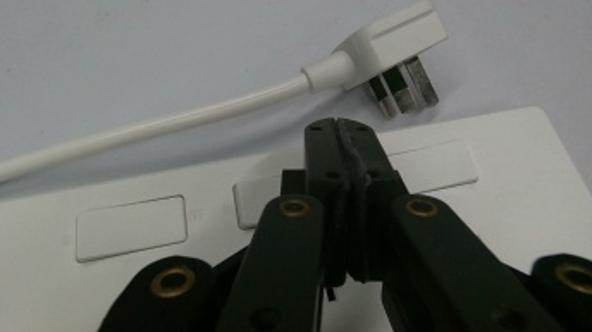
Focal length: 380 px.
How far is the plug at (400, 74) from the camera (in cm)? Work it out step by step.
Real size ~ 3.3 cm
Edges: (378, 21), (415, 107)
Size in the image = sqrt((415 - 378)**2 + (107 - 21)**2) = 94 px
Depth = focal length * real size / size in the image = 380 * 3.3 / 94 = 13.3 cm
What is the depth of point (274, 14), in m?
0.171
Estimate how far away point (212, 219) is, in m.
0.105
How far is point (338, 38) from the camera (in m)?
0.166
